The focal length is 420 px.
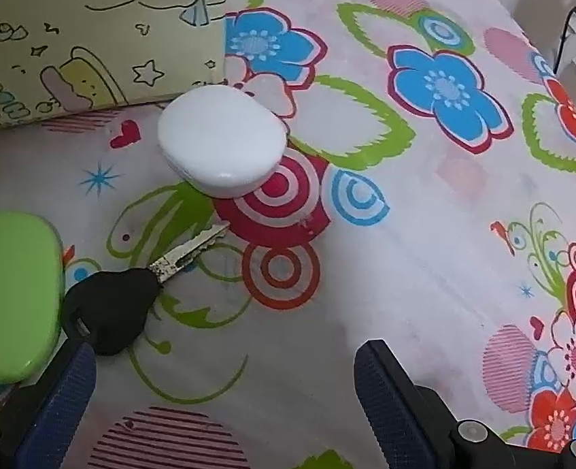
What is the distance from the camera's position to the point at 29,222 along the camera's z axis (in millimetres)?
146

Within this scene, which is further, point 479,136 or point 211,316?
point 479,136

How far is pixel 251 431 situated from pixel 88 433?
57mm

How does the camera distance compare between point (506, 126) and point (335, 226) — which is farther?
point (506, 126)

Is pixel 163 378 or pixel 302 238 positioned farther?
pixel 302 238

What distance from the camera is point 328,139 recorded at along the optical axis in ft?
0.629

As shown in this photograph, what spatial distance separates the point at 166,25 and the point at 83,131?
68mm

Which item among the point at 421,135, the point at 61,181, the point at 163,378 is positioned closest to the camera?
the point at 163,378

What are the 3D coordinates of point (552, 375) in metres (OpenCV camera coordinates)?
(0.121, 0.061, 0.153)

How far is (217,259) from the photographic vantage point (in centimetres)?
15.8

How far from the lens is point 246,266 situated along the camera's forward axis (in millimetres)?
158

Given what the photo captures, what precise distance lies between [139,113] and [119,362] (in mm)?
118

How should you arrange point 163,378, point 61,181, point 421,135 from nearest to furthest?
point 163,378, point 61,181, point 421,135

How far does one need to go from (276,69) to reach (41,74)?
0.119 m

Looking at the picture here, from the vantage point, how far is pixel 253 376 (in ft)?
0.457

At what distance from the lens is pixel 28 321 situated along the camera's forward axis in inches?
5.07

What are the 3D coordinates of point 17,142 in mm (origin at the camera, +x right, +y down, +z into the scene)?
(-131, -46, 171)

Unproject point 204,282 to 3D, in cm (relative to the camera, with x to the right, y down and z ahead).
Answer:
(-3.1, 1.8, 15.2)

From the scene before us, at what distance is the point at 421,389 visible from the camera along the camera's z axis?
0.091 metres

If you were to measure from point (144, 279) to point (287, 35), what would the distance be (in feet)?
0.541

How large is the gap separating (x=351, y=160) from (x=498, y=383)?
116mm

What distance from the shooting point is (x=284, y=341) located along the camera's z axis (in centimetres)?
14.7

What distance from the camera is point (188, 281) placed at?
0.499ft
